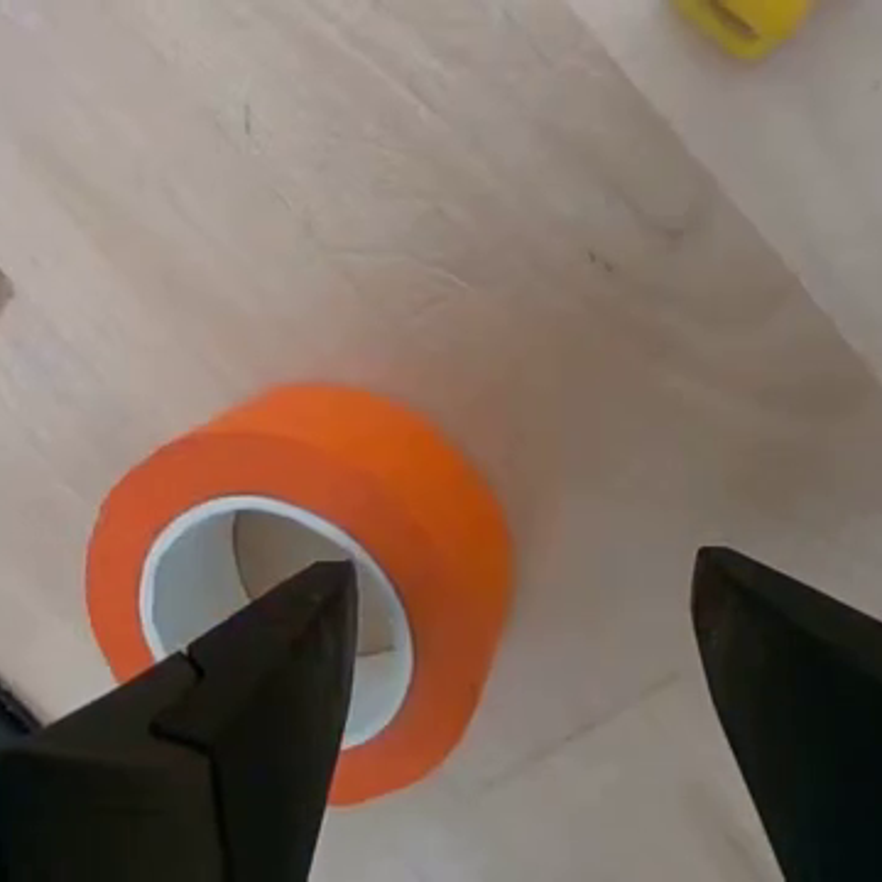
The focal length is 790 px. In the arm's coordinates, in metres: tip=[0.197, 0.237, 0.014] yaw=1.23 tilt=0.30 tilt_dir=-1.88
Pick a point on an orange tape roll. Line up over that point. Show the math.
Orange tape roll: pixel (456, 545)
Spot straight below the gripper: (546, 525)
Gap right in the picture ≈ -0.009 m
Gap up in the picture ≈ 0.004 m
Picture right, in the arm's axes = (cos(yaw), sin(yaw)) = (cos(1.23), sin(1.23)) = (0.334, 0.942)
Picture up, in the arm's axes = (-sin(yaw), cos(yaw)) = (-0.942, 0.334)
Move = gap right * picture right + gap up * picture up = -0.009 * (0.334, 0.942) + 0.004 * (-0.942, 0.334) = (-0.007, -0.007) m
Goal = tip + move = (0.197, 0.237) + (-0.007, -0.007) = (0.190, 0.230) m
Distance to move = sqrt((-0.007)^2 + (-0.007)^2) = 0.010 m
Lined up to begin with (within 0.02 m)? 0.010 < 0.02, so yes
